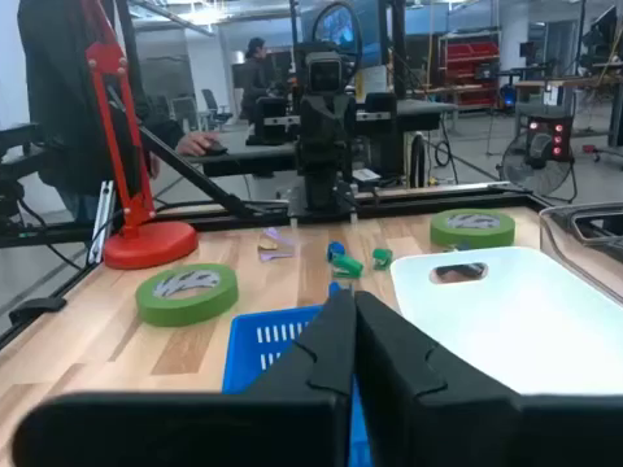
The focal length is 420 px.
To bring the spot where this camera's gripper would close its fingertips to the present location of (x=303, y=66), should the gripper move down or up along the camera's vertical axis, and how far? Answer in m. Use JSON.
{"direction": "up", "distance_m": 0.255}

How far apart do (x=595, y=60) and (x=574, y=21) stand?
49.8 cm

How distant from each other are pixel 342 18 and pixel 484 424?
1.25 metres

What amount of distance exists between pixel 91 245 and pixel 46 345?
24.7cm

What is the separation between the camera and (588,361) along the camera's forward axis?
1.038 ft

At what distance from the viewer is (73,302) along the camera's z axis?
1.770 feet

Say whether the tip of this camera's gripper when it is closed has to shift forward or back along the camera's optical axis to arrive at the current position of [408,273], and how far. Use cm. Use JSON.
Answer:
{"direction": "forward", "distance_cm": 27.8}

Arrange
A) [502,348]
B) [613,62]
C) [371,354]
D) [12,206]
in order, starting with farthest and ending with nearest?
[613,62] > [12,206] > [502,348] > [371,354]

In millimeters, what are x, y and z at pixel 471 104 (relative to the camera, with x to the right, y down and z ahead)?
(1856, -1492, 4837)

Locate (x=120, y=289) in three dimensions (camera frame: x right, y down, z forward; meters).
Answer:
(-0.258, 0.076, 0.566)

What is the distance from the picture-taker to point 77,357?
423mm

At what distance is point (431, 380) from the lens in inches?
2.39

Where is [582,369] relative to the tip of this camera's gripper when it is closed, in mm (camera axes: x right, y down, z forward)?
(200, 87, 215)

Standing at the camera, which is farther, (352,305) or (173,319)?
(173,319)

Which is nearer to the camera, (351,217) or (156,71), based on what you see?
(351,217)

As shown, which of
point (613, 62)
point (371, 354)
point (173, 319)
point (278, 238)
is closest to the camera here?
point (371, 354)

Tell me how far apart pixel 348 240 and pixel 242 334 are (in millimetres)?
335

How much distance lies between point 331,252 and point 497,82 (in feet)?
16.10

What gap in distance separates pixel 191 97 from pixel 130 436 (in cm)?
470.2

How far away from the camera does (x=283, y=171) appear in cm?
120.1

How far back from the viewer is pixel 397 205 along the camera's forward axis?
30.30 inches

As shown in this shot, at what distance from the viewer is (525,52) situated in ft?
14.62

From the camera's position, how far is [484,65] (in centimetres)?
459.3

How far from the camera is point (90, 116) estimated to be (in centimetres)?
66.3

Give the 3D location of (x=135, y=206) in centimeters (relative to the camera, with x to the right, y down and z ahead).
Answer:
(-27.6, -4.2, 66.2)

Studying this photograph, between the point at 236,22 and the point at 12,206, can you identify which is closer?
the point at 12,206

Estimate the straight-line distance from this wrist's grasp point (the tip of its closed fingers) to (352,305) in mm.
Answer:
18
